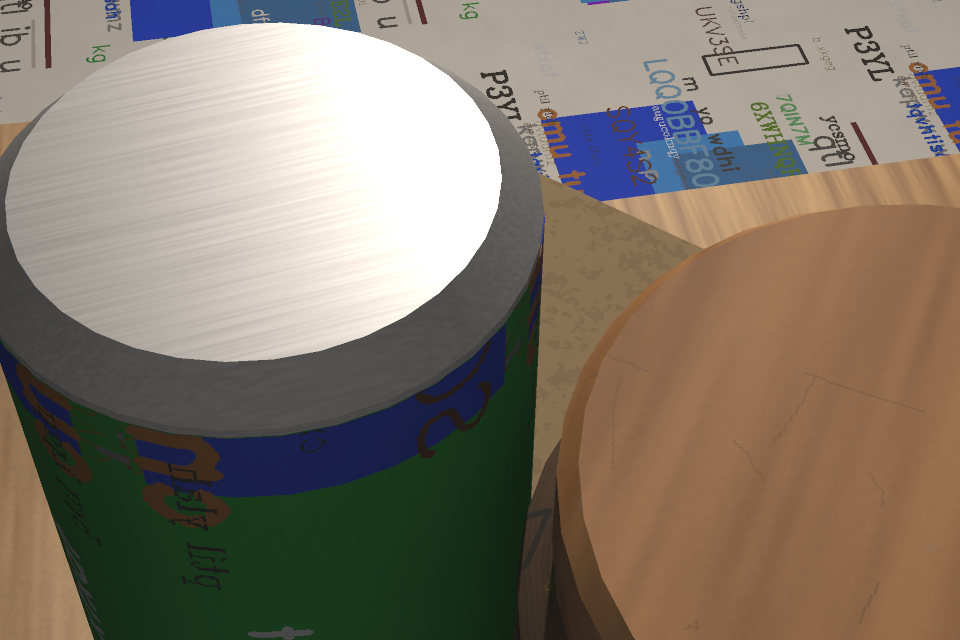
The surface at (x=947, y=61) lies at a distance from the surface at (x=399, y=460) of about 161.3 cm.
From where the picture was taken, the surface at (x=438, y=375) is about 13.5 cm away.
The camera depth at the surface at (x=135, y=45) is 166.2 cm.
The image puts the surface at (x=294, y=8) at a depth of 170.5 cm.
Straight-line distance, the surface at (x=340, y=251) to the surface at (x=340, y=134): 1.5 cm.
The camera is separated from the surface at (x=340, y=251) by 13.9 cm.
The range from the camera to the surface at (x=947, y=61) is 165.0 cm.
The distance from the camera to the surface at (x=399, y=460) is 14.0 cm.
